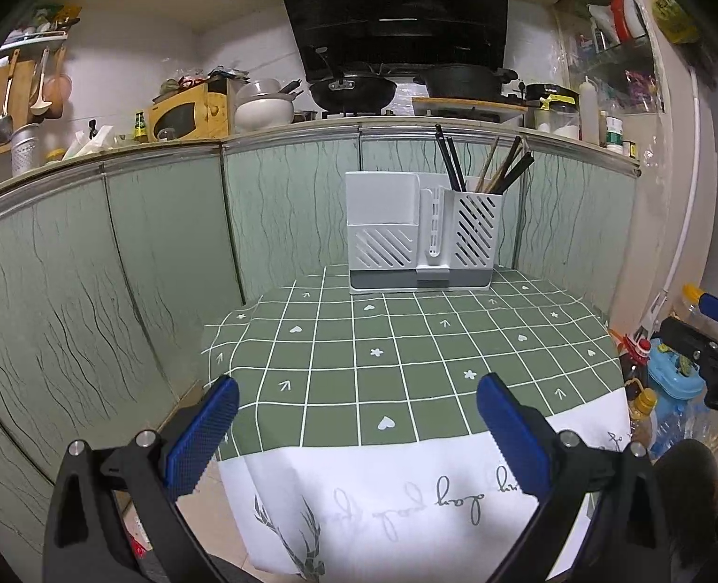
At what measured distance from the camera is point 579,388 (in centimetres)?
24.1

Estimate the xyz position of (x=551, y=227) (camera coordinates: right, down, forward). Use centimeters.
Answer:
(54.5, -18.4, 67.4)

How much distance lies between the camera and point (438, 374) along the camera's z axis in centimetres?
28.5

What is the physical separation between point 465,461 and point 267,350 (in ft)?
0.80

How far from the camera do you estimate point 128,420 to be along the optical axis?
0.48m

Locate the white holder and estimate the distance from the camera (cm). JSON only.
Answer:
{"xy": [421, 237], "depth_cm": 42.3}

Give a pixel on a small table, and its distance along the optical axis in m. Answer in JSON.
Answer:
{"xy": [450, 344], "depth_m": 0.329}

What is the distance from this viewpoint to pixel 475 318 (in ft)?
1.25

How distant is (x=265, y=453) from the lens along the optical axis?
20.8 centimetres

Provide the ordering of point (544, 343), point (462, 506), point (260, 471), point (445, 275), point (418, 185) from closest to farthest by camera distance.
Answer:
point (462, 506), point (260, 471), point (544, 343), point (418, 185), point (445, 275)

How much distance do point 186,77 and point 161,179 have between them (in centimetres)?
73.0

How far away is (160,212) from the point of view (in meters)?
0.59

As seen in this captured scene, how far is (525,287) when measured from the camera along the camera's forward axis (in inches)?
18.45

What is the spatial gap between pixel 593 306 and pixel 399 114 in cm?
114.7

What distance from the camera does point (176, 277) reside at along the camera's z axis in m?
0.67

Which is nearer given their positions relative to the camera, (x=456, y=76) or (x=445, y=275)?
(x=445, y=275)

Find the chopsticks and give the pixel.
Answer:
(487, 164)

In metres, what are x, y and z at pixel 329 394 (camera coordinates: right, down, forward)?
(-0.028, 0.100, 0.268)

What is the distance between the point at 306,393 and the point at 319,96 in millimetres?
1001
